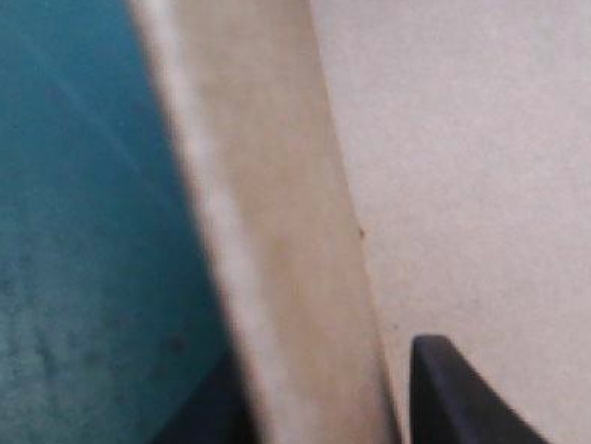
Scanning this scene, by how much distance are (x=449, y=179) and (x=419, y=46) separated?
30 mm

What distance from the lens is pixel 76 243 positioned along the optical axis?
0.510 ft

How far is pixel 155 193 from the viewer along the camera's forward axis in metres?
0.15

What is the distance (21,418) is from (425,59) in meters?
0.12

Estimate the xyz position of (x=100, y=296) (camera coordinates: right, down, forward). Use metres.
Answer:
(-0.040, 0.015, 0.157)

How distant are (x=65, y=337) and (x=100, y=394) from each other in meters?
0.01

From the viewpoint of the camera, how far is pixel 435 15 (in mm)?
161

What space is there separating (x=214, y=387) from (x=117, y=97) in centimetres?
7.3

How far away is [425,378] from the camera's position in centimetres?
10.2

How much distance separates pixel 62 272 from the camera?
0.16m

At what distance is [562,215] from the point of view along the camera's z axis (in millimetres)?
159

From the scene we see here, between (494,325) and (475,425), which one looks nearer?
(475,425)

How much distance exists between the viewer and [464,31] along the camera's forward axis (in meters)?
0.16

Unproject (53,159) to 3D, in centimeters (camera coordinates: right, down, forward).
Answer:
(-4.8, -1.3, 15.3)

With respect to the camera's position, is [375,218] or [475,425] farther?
[375,218]

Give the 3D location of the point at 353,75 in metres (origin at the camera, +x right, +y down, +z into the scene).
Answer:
(0.013, -0.032, 0.162)

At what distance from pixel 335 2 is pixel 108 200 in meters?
0.07

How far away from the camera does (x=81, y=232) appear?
0.15 meters

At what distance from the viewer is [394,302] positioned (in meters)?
0.16

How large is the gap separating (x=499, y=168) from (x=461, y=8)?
3.6 cm

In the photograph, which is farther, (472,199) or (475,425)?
(472,199)
